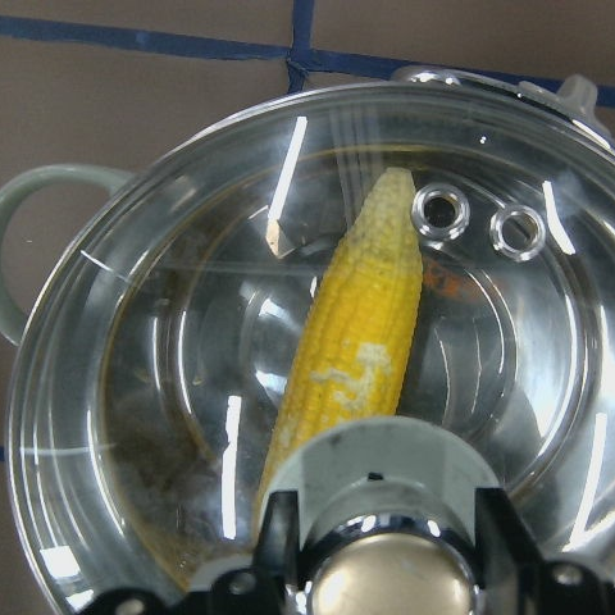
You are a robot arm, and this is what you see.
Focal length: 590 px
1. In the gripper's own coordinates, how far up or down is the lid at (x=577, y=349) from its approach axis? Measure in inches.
1.2 inches up
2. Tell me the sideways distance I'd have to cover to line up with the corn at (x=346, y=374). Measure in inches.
0.4 inches to the left
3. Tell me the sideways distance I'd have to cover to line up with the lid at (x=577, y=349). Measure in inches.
3.5 inches to the right
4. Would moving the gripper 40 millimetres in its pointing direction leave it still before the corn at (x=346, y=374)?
yes
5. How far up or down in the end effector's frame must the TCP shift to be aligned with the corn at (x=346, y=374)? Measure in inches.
1.0 inches up
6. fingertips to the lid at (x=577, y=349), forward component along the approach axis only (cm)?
about 9.9 centimetres
